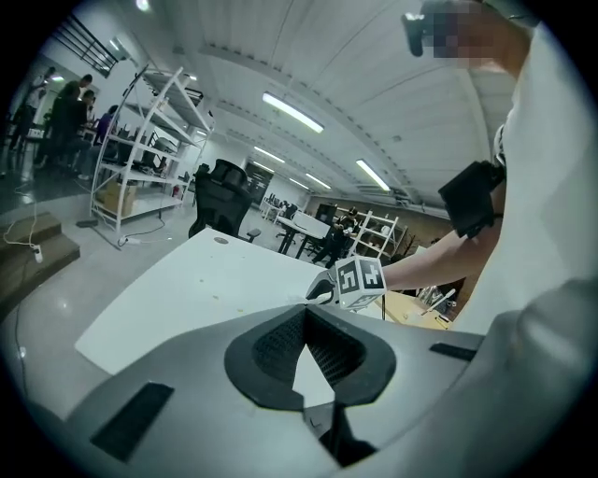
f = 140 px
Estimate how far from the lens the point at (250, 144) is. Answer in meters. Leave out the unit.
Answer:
4.415
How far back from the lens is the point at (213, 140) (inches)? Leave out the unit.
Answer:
166.3
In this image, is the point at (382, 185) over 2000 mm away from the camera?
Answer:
yes
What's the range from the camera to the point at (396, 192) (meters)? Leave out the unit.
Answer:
3.705
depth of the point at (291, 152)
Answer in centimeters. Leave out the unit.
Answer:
447.9
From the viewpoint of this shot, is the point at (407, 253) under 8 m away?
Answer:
yes
